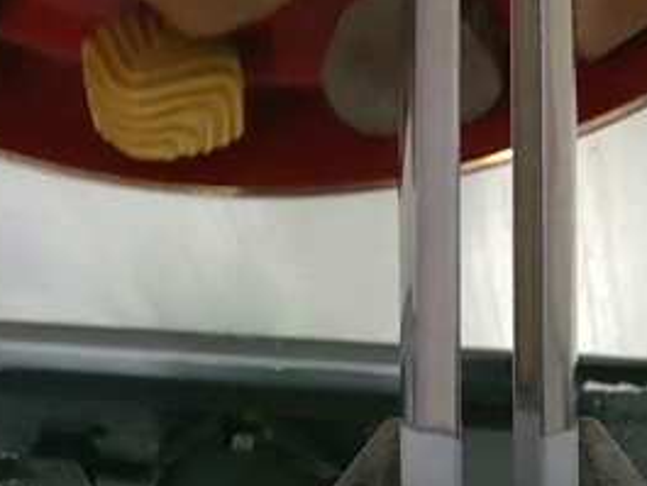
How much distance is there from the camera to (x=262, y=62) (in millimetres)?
226

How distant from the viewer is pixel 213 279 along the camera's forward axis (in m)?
0.286

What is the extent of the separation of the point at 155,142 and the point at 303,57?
3.5cm

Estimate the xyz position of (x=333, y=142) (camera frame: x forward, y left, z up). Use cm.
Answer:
(21.7, -0.3, 2.0)

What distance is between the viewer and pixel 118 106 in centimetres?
20.9

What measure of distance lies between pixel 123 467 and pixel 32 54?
151 mm

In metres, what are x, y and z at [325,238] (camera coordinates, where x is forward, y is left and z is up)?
(0.264, -0.002, 0.001)

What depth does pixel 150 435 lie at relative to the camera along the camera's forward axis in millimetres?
327

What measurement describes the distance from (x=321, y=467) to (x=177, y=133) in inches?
4.87

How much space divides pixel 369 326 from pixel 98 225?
0.073 meters

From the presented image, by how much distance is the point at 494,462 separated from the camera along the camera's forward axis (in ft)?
0.961

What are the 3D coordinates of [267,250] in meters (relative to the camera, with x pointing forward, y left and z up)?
(0.273, 0.013, -0.002)

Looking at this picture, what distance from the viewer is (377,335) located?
28.3cm

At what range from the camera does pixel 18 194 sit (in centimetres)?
28.3

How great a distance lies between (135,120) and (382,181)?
4.7cm

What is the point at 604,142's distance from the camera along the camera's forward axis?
0.221 meters

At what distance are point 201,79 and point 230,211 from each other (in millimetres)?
63

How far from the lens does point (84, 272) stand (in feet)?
0.976
